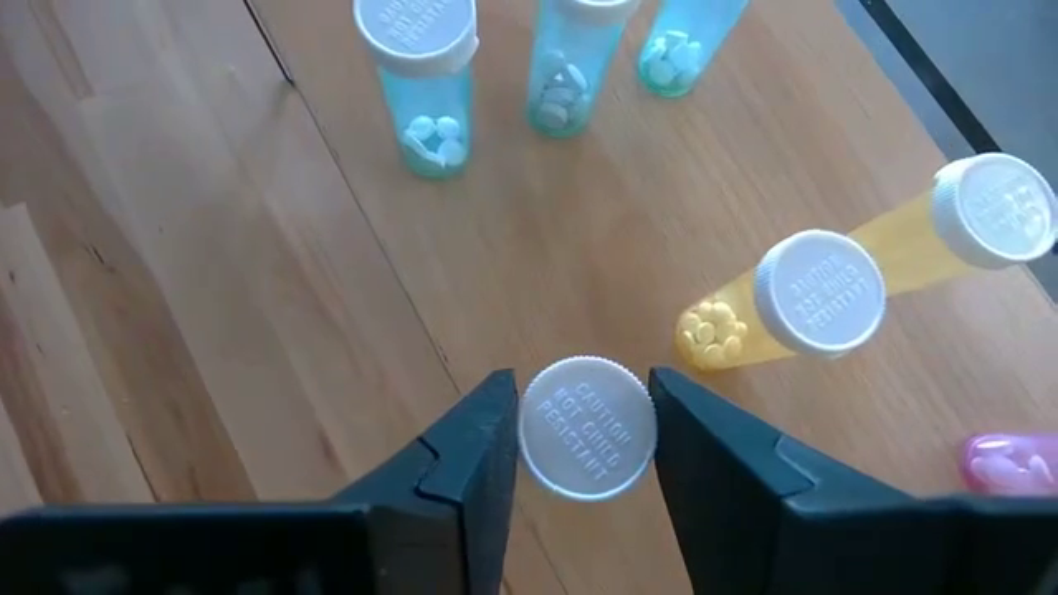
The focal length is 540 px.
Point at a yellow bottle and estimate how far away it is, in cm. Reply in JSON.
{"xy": [802, 306], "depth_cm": 10.9}
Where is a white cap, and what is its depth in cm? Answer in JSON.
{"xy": [586, 415], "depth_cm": 10.1}
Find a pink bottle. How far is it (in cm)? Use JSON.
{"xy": [1009, 460], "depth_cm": 16.0}
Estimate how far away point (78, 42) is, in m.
0.32
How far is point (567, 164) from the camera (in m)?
0.18
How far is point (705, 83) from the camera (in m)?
0.20
